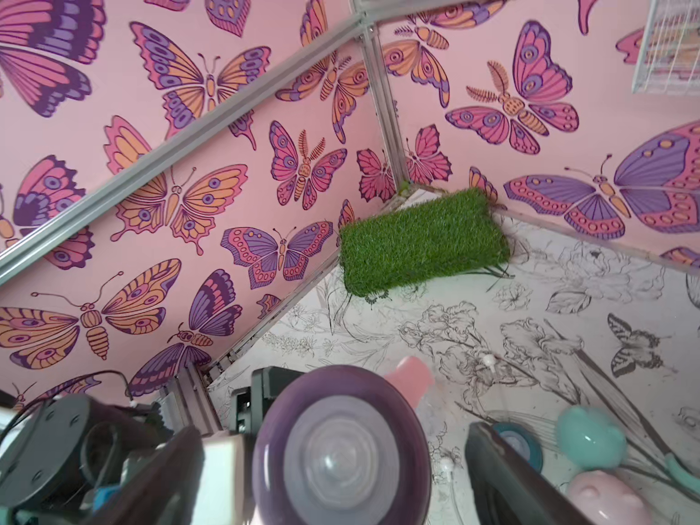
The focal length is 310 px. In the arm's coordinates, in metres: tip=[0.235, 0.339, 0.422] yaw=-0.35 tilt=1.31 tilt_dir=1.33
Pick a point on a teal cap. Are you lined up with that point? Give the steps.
Teal cap: at (590, 438)
Where the gripper would land if lowered vertically: below the image
Error right in the image: about 0.173 m
Error up in the image: about 0.104 m
Image right, in the arm's axes = (cos(yaw), sin(yaw)) = (cos(-0.35), sin(-0.35)) = (0.939, -0.343)
Image up, in the arm's axes = (-sin(yaw), cos(yaw)) = (0.343, 0.939)
Move = error right * image right + error up * image up = 0.173 * (0.939, -0.343) + 0.104 * (0.343, 0.939) = (0.198, 0.038) m
Goal = tip + move = (0.235, 0.339) + (0.198, 0.038) = (0.433, 0.377) m
Length of the move = sqrt(0.198^2 + 0.038^2) = 0.202 m
Lined up (within 0.02 m)? 0.202 >= 0.02, so no
